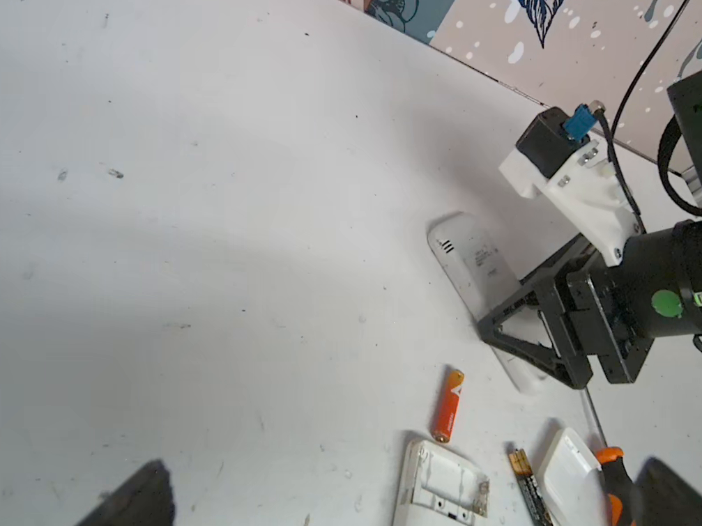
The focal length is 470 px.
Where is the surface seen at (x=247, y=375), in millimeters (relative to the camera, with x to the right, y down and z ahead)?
(-50, 52, 252)

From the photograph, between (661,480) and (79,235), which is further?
(79,235)

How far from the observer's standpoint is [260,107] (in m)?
0.336

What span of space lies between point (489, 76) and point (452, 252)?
32.6 centimetres

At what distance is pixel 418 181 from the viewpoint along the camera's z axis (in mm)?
385

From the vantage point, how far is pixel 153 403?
0.228 m

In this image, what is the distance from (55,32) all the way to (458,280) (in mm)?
299

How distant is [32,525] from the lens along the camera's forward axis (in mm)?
194

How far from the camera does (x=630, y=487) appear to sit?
1.055 ft

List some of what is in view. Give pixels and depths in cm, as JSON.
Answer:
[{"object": "dark battery", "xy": [530, 488], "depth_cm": 30.0}]

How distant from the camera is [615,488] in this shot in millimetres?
325

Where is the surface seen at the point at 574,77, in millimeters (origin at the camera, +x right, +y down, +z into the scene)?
(306, -237, 594)

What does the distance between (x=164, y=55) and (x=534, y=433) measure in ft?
1.140

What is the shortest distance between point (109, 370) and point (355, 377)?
0.123 metres

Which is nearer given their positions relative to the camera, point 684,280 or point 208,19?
point 684,280

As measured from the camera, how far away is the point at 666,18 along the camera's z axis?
526mm

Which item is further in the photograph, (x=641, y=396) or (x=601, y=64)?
(x=601, y=64)

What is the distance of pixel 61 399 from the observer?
0.699 ft
